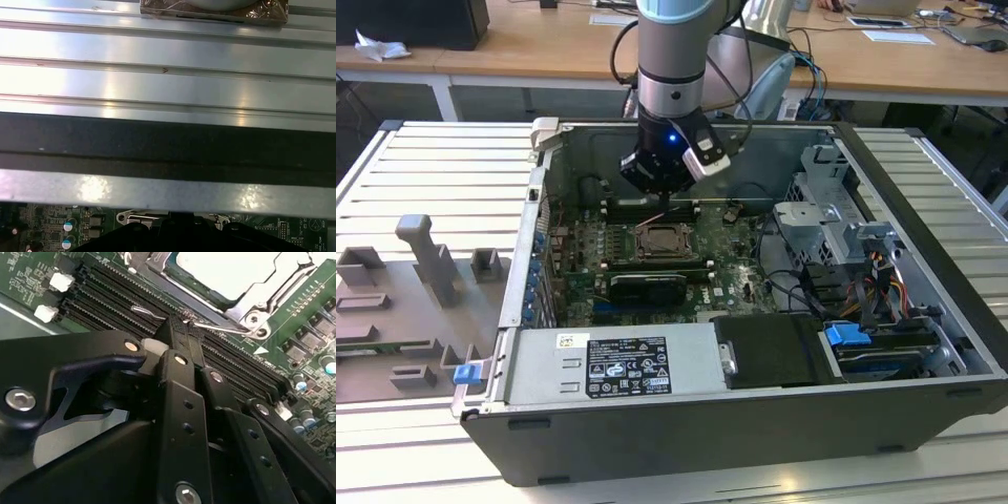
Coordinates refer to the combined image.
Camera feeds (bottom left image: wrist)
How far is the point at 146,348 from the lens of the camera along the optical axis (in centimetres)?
12.4

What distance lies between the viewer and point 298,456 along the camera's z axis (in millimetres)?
104

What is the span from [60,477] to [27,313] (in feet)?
0.46

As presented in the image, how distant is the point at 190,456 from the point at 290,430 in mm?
55

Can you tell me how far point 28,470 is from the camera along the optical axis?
0.07 metres

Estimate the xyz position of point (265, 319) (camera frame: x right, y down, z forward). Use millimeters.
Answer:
(52, -32, 176)

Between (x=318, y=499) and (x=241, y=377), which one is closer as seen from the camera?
(x=318, y=499)

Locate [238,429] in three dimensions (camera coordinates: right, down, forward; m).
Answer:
(0.020, 0.014, 0.095)

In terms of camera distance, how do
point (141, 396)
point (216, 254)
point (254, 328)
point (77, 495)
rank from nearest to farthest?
point (77, 495)
point (141, 396)
point (216, 254)
point (254, 328)

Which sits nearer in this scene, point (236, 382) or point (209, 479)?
point (209, 479)

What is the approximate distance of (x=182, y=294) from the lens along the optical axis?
0.562ft

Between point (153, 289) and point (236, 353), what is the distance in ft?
0.20

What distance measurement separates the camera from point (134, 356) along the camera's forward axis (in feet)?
0.35

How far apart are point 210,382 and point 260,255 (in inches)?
2.88

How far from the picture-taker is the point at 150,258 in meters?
0.15

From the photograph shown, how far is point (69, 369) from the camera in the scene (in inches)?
3.42

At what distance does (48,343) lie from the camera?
3.55 inches
